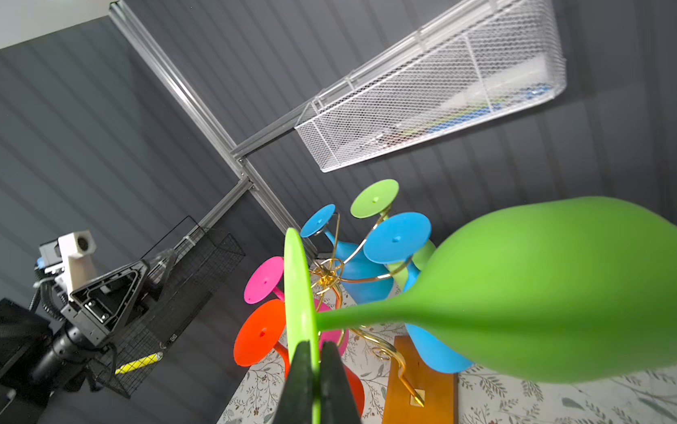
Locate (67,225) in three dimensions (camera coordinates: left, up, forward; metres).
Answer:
(0.626, -0.030, 0.583)

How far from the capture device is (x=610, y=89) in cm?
39.6

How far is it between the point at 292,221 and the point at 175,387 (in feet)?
1.875

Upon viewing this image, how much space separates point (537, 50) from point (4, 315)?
2.209 ft

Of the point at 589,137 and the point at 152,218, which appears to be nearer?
the point at 589,137

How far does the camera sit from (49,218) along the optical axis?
56.2cm

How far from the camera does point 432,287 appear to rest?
0.120m

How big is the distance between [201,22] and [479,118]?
2.113ft

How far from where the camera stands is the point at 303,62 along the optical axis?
0.567 metres

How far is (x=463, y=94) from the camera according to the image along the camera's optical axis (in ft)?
1.299

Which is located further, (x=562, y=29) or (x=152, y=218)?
(x=152, y=218)

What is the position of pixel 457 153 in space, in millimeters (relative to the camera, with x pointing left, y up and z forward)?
(-233, 109, 557)

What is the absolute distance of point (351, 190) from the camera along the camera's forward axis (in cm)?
76.8

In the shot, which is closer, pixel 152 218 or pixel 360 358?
pixel 360 358

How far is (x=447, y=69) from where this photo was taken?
0.371m

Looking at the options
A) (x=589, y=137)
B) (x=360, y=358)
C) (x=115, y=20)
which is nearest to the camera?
(x=589, y=137)

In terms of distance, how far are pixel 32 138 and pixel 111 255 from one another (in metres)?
0.293

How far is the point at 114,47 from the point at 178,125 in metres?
0.238

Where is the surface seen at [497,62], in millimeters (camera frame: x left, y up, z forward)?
(-185, 165, 331)

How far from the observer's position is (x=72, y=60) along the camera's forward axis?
0.613 meters

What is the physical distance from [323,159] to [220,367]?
674mm

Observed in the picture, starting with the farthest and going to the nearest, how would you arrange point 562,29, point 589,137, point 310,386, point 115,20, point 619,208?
point 115,20, point 589,137, point 562,29, point 619,208, point 310,386

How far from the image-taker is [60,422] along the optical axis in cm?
55.0
